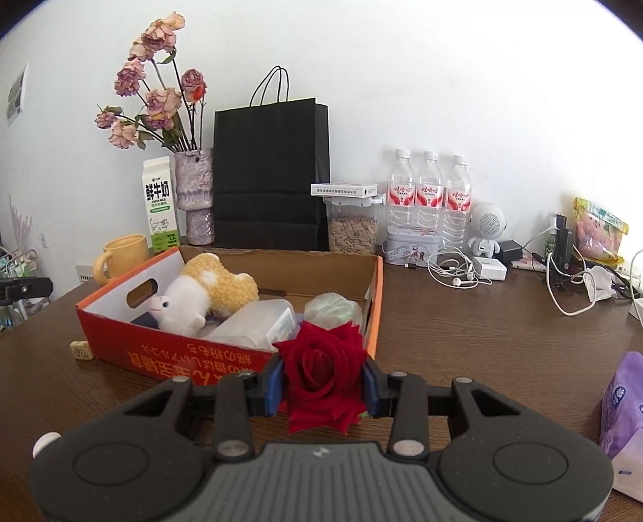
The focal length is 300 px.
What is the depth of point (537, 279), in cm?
52.0
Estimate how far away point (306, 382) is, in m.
0.121
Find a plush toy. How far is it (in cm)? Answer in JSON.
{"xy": [201, 293], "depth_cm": 30.9}
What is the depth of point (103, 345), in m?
0.268
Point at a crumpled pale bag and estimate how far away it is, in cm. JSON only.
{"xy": [334, 311], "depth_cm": 28.8}
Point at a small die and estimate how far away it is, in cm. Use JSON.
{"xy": [81, 350], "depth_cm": 27.7}
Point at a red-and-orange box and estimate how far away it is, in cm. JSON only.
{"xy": [201, 359], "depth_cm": 23.0}
